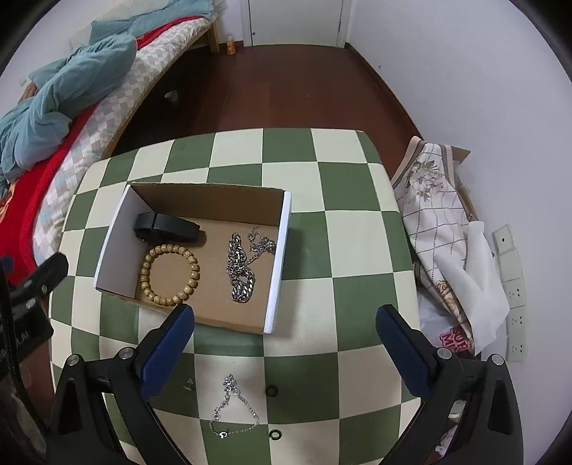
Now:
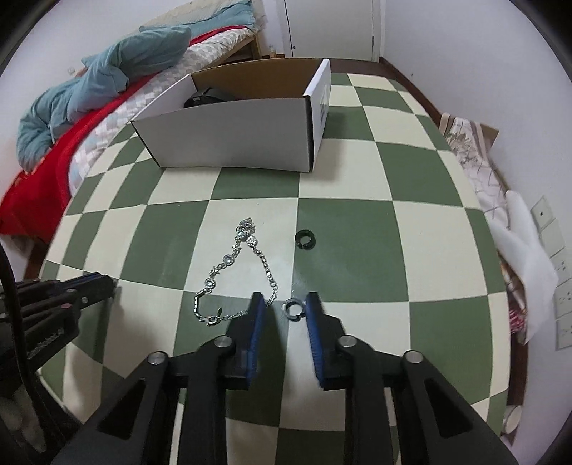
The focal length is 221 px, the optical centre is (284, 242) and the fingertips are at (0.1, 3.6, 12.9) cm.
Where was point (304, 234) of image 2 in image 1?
[270, 387]
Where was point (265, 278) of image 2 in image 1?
[250, 413]
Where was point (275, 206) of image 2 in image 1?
[247, 363]
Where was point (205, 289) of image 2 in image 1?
[214, 419]
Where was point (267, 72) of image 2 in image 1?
[222, 199]
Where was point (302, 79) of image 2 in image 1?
[265, 212]
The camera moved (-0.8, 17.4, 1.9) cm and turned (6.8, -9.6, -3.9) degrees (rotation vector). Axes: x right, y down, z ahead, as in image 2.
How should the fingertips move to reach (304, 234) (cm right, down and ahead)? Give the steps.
Match in image 1: (270, 387)
Lens distortion: too large to triangulate
Depth by eye ≈ 15.2 cm
Right of the camera = (x - centre x) · depth / focal length = (304 - 284) · 15.2 / 221 = 1.4 cm
Down from the camera = (y - centre y) · depth / focal length = (234 - 242) · 15.2 / 221 = -0.6 cm
From the fingertips = (right, down, depth) - fingertips = (1.4, -0.6, 15.2) - (0.1, 3.6, 12.9) = (1.3, -4.2, 2.3) cm
Would closing now pinch that exact spot? no
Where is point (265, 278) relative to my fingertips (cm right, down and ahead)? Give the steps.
Match in image 1: (250, 413)
Lens distortion: too large to triangulate
Depth by eye ≈ 14.1 cm
Right of the camera = (x - centre x) · depth / focal length = (265 - 284) · 14.1 / 221 = -1.2 cm
Down from the camera = (y - centre y) · depth / focal length = (278 - 242) · 14.1 / 221 = 2.3 cm
From the fingertips = (right, down, depth) - fingertips = (-1.2, 2.3, 14.1) - (0.1, 3.6, 12.9) = (-1.3, -1.3, 1.2) cm
Would closing now pinch that exact spot? maybe
